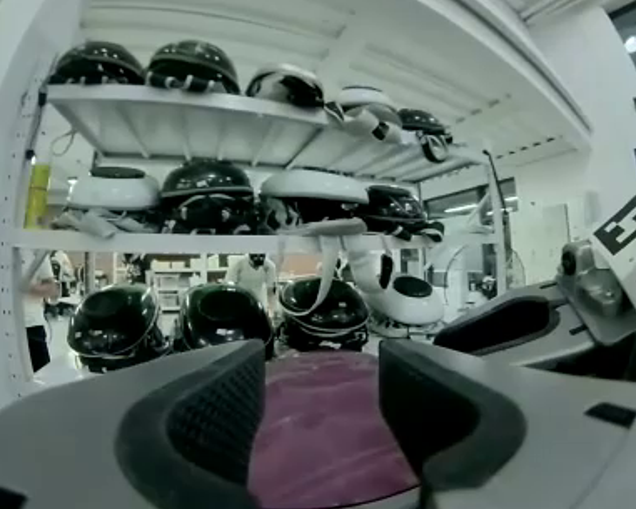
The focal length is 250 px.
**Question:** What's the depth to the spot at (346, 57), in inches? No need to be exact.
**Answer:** 58 inches

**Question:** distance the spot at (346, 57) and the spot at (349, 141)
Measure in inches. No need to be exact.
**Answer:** 42 inches

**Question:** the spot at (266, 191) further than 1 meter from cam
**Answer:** no

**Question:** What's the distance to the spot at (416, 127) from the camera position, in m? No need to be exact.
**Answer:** 1.00 meters

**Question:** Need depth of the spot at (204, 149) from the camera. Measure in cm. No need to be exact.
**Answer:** 102 centimeters

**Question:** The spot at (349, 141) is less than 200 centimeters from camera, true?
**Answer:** yes

